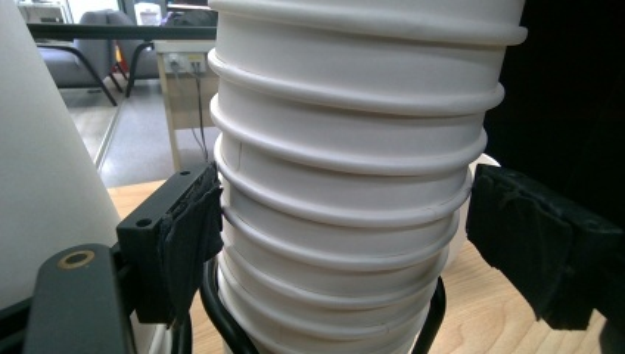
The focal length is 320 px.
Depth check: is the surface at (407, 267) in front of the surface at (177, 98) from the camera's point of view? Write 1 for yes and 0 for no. 1
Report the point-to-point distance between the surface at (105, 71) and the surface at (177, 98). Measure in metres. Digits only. 2.03
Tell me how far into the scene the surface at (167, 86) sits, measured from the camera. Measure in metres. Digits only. 1.42
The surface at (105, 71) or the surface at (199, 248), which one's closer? surface at (199, 248)
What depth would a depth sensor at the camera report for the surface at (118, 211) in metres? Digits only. 0.38
